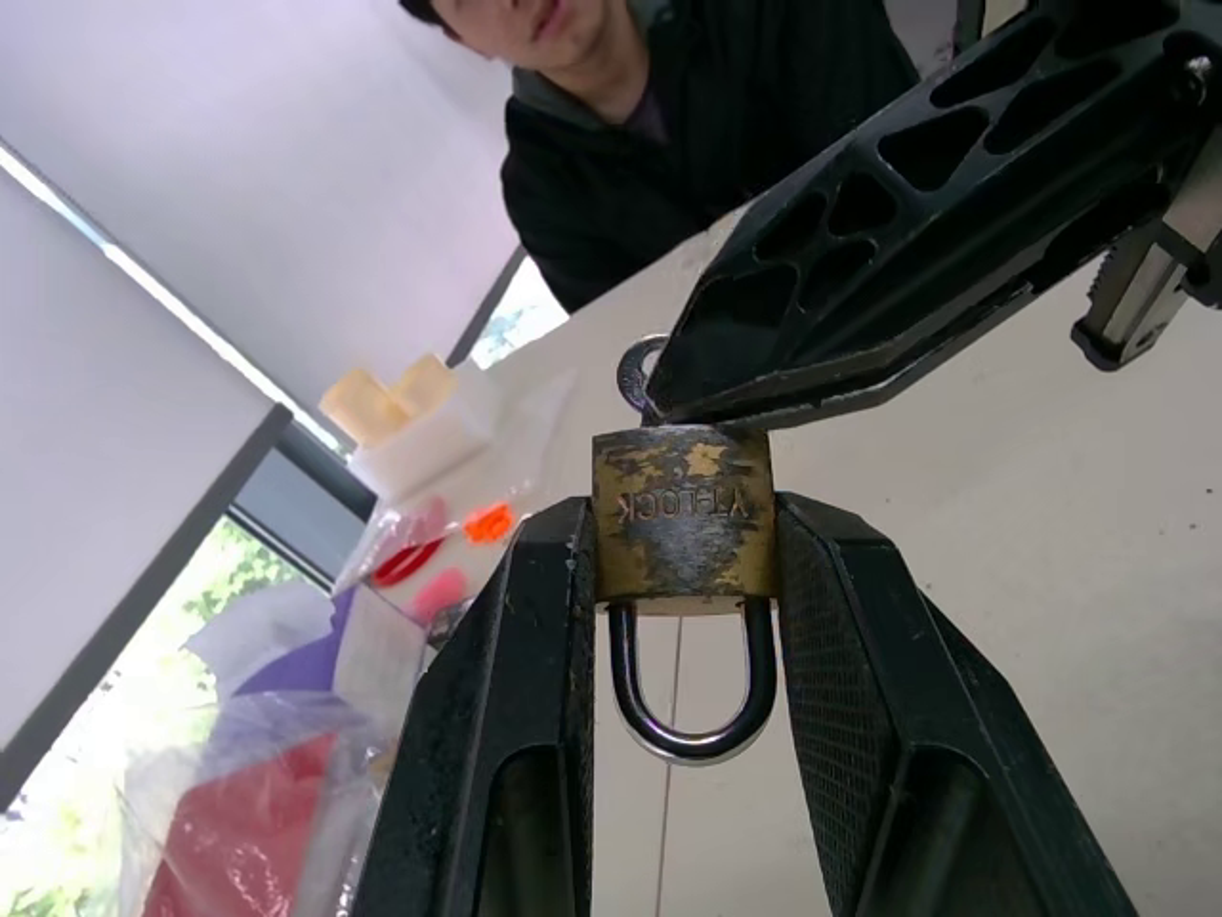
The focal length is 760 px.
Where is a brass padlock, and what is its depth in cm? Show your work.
Location: (684, 514)
Edge pixels: (596, 515), (774, 508)
Span in pixels = sqrt((774 - 596)^2 + (515 - 508)^2) = 178 px
Actual span ≈ 2.2 cm
Distance = focal length * actual span / span in pixels = 760 * 2.2 / 178 = 9.4 cm
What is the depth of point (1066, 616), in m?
0.232
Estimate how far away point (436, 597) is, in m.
0.476
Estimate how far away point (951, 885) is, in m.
0.059
